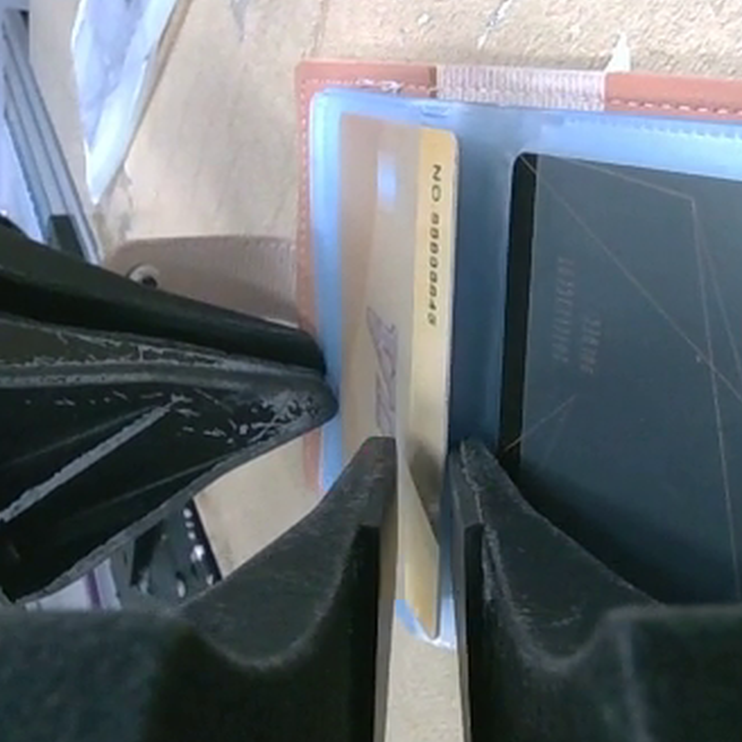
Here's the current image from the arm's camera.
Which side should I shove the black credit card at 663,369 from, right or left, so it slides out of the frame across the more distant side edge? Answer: Right.
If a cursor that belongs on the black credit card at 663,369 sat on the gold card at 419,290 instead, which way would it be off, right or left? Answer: Left.
